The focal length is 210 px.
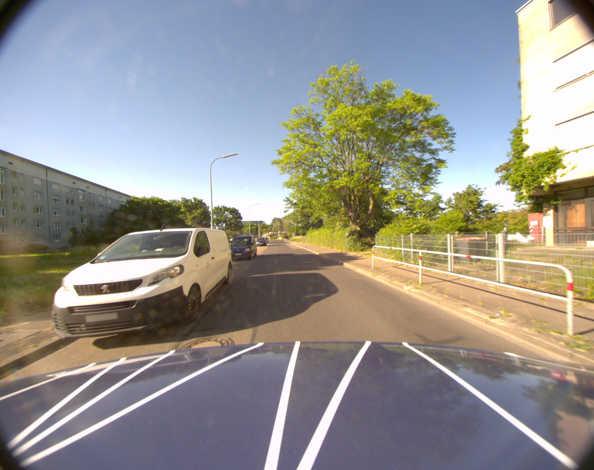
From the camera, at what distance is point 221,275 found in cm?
614

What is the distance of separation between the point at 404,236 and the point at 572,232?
25.8 feet

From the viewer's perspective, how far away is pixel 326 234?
23281 mm

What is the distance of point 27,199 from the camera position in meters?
36.4

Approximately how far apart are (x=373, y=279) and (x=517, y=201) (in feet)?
32.2

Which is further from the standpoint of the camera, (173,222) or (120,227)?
(173,222)

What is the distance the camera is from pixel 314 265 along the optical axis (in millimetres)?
11682

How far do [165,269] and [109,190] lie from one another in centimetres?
7542

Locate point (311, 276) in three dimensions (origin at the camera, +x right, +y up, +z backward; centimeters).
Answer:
(56, -161, -854)

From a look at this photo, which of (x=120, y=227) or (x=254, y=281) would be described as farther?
(x=120, y=227)

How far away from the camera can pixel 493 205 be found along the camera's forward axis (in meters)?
35.5

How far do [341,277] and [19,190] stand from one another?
56495mm

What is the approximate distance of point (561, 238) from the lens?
1053 centimetres

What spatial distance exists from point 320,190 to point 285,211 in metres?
26.5

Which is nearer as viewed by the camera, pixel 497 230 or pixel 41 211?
pixel 497 230

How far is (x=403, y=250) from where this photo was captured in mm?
9282

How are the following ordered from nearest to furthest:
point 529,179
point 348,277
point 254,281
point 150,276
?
point 150,276 < point 254,281 < point 348,277 < point 529,179

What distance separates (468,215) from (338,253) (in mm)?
31941

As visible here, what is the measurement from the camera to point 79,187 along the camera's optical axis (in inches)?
1879

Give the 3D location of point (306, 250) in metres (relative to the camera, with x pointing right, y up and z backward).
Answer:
(0.91, -1.46, -23.70)

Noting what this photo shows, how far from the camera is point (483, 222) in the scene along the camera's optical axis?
3580 centimetres

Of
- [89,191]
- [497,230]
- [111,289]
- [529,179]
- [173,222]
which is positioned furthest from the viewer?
[173,222]

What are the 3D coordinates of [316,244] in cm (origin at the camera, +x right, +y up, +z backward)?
(261, -105, -2909)
